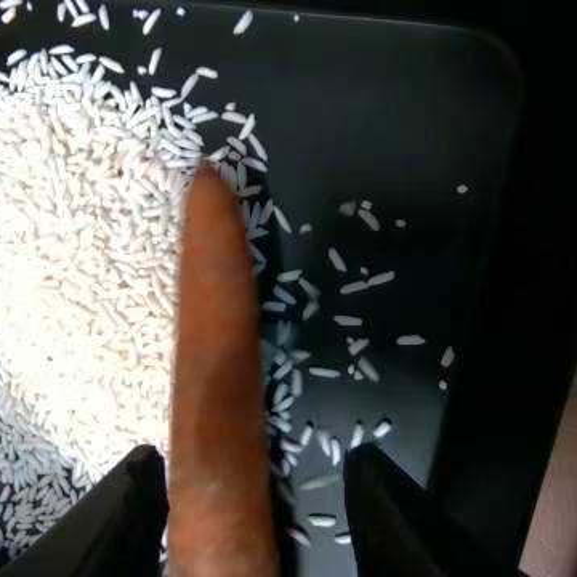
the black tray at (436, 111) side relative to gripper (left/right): right
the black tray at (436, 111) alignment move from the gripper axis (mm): right by 43, then up by 57
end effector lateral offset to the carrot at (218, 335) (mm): left by 6
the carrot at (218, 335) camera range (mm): 116
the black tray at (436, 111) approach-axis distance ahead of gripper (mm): 51
